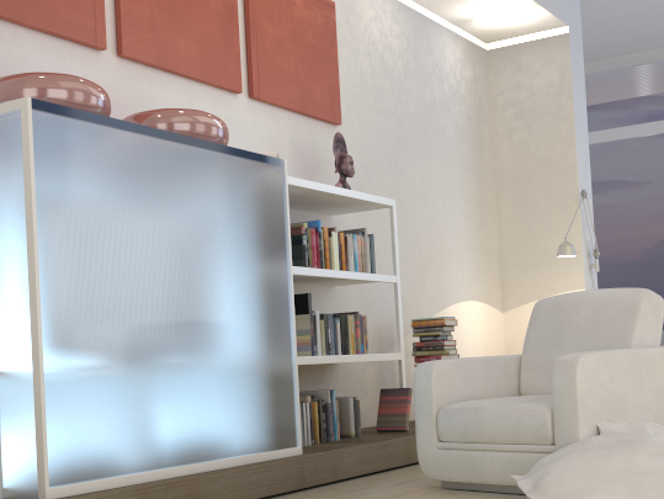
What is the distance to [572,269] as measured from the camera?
901 cm

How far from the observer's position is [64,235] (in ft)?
12.7

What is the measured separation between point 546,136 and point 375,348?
9.55 feet

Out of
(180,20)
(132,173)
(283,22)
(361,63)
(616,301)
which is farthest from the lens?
(361,63)

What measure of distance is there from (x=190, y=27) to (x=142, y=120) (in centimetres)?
115

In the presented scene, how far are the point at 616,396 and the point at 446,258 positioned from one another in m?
4.03

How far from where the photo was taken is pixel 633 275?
1583 centimetres

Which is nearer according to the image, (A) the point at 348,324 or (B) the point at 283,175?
(B) the point at 283,175

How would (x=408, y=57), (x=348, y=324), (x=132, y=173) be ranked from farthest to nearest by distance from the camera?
(x=408, y=57)
(x=348, y=324)
(x=132, y=173)

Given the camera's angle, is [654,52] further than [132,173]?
Yes

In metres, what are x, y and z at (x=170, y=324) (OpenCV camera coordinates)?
(-0.64, 0.30, 4.33)

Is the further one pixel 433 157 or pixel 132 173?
pixel 433 157

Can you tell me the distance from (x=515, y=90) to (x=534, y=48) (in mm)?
364

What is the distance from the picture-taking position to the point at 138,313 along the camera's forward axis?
13.7ft

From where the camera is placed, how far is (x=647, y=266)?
15.9 m

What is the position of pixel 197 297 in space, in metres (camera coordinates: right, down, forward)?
(-0.56, 0.20, 4.50)

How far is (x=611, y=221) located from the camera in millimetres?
15865

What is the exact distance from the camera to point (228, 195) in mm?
4778

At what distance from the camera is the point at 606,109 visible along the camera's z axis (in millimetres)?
16503

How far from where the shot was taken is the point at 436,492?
15.5ft

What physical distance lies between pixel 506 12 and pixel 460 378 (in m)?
4.53

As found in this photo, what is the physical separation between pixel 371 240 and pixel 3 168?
9.87 feet

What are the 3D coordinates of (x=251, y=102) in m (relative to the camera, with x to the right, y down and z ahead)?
(-0.46, -0.83, 6.27)
